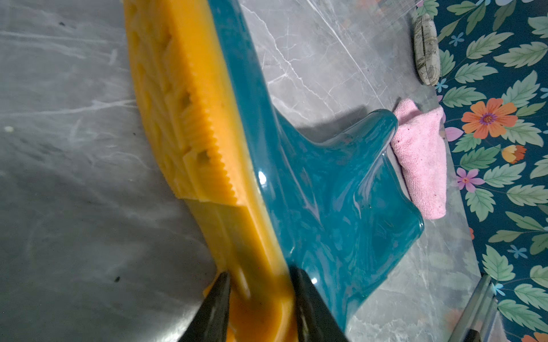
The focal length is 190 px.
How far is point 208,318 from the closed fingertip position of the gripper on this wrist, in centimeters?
3.5

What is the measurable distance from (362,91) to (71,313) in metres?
0.316

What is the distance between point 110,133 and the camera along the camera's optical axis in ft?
0.343

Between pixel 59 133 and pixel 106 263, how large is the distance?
65mm

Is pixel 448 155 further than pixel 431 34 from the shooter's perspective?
Yes

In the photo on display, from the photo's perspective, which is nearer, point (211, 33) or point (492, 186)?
point (211, 33)

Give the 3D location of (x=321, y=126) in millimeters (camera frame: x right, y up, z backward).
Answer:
(58, 43, -198)

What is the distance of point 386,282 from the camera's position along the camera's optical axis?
8.89 inches

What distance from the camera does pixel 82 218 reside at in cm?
9.4

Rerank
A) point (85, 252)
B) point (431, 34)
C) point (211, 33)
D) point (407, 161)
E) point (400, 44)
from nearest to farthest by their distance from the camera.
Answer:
point (211, 33) < point (85, 252) < point (407, 161) < point (400, 44) < point (431, 34)

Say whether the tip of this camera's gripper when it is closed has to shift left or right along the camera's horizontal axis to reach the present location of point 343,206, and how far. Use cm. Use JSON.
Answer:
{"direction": "right", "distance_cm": 6.2}

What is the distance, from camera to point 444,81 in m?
0.510

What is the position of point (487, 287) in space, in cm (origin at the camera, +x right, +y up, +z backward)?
(50.8, -24.8, -43.5)

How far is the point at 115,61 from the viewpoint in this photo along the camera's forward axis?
0.364ft

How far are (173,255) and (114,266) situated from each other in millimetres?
27

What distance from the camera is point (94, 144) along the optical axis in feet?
0.330

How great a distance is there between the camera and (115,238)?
99 mm

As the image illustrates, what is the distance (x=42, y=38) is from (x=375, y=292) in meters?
0.321

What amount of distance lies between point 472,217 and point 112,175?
72.5cm

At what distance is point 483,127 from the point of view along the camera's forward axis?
46.4cm

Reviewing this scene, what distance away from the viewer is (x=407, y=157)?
0.296m

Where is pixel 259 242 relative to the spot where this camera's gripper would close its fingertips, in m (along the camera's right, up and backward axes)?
(-0.002, 0.025, 0.023)

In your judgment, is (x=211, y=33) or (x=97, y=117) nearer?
(x=211, y=33)

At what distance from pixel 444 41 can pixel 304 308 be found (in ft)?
2.377

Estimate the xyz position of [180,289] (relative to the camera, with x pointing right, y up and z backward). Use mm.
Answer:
(-49, -64, -111)

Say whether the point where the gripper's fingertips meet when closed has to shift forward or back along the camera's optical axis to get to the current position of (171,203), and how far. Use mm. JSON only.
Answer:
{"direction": "forward", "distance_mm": 20}

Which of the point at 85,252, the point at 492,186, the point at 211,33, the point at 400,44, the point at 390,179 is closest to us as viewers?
the point at 211,33
